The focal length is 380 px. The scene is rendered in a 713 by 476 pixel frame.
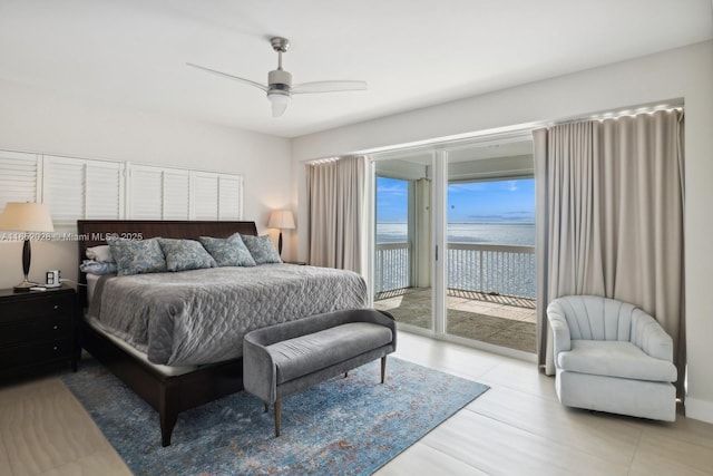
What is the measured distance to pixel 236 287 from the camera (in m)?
2.78

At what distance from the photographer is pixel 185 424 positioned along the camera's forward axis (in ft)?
8.39

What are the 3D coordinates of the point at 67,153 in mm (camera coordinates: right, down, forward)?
(-2949, -864, 3850)

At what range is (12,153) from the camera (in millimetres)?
3520

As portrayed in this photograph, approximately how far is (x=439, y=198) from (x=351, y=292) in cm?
161

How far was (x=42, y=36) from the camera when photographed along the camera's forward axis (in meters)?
2.67

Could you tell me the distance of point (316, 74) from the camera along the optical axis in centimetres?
332

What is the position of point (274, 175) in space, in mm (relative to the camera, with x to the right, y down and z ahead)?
(-1242, -946, 5723)

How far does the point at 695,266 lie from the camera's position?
2.71 m

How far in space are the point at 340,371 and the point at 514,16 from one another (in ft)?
8.77

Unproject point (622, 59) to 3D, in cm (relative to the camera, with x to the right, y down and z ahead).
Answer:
(210, -141, 298)

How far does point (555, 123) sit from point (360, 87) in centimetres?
193

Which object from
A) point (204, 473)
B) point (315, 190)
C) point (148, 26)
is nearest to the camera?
point (204, 473)

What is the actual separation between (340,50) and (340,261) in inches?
118

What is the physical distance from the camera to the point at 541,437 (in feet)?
7.95

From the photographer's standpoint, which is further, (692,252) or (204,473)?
(692,252)

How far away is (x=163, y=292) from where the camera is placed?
2.56 metres

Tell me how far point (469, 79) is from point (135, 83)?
122 inches

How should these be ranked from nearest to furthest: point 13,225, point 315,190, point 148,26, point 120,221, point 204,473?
point 204,473, point 148,26, point 13,225, point 120,221, point 315,190

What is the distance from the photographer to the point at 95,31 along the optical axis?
2.60 meters

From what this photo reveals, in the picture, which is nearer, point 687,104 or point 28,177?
point 687,104

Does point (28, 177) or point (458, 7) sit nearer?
point (458, 7)

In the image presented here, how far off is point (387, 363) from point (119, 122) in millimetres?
3889
